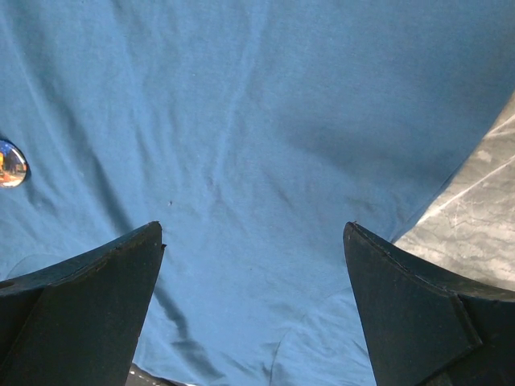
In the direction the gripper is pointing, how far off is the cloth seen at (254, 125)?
Around 8.9 cm
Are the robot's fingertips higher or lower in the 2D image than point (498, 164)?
Lower
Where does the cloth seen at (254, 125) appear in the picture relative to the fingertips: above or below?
Above
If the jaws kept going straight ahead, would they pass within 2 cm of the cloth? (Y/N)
Y
